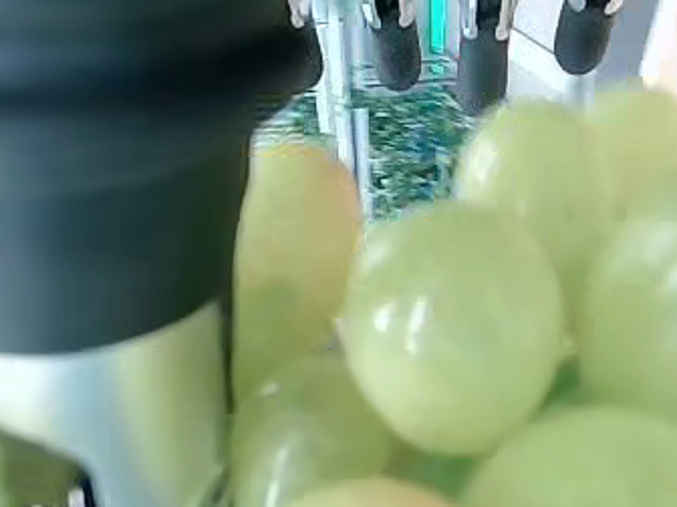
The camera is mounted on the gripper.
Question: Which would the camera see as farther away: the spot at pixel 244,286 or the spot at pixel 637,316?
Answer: The spot at pixel 244,286.

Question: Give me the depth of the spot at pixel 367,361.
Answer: 6.7 centimetres.

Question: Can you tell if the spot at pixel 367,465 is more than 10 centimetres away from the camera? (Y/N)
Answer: N.

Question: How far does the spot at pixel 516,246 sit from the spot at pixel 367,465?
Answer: 3.1 centimetres.

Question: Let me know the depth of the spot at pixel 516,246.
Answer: 6.5 centimetres.

